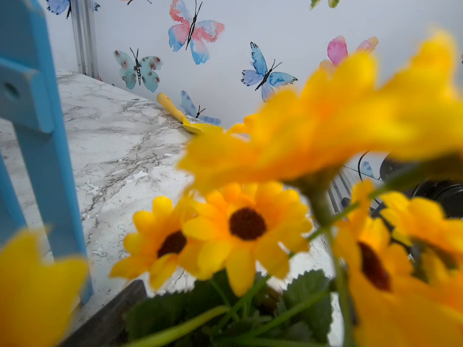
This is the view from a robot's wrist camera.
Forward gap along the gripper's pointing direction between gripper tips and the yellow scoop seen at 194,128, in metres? approx. 0.362 m
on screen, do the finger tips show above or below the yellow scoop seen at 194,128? below
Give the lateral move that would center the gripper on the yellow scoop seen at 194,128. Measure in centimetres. left by 9.6 cm
